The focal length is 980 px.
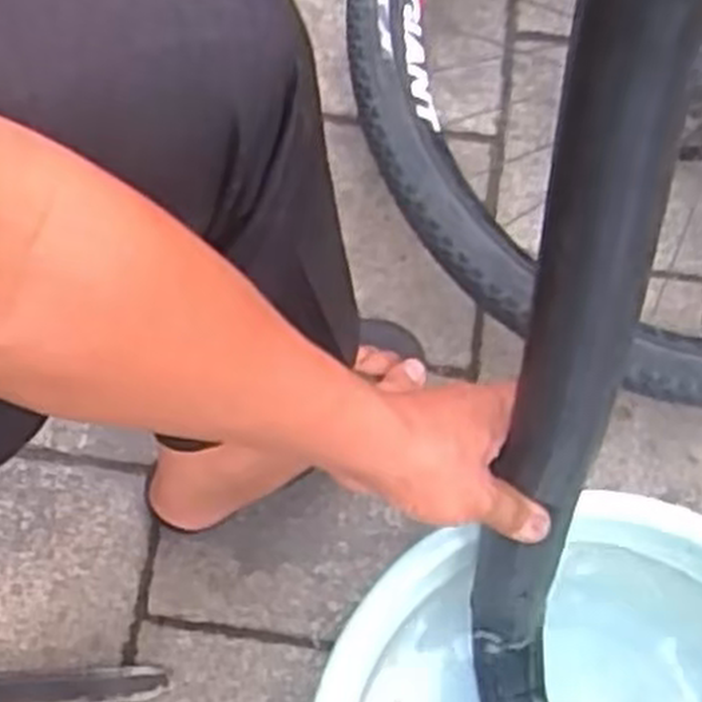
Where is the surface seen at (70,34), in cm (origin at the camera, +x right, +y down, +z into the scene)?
(-10.8, -12.1, 38.3)

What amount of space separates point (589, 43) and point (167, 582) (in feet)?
1.859

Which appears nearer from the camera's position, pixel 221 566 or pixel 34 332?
pixel 34 332

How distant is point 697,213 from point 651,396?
0.206m

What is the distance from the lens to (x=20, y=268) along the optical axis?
0.319m

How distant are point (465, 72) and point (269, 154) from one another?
1.987 feet

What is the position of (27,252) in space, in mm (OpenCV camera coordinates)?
(-105, -31, 318)

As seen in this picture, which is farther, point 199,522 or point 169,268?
point 199,522

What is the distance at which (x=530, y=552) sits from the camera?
63.5 cm

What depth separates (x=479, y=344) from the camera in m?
0.884

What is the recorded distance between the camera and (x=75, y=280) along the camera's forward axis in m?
0.336

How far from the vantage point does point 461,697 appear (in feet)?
2.438

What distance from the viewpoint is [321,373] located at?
45.8cm

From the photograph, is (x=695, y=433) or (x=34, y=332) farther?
(x=695, y=433)

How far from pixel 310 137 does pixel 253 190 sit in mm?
51

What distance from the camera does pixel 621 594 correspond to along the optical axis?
2.382ft

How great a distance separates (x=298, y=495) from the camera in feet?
2.726

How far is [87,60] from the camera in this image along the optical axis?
38.1 centimetres

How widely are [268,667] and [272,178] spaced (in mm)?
463

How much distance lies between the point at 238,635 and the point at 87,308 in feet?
1.651

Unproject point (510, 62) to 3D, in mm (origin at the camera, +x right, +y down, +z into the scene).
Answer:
(161, -291, 1018)
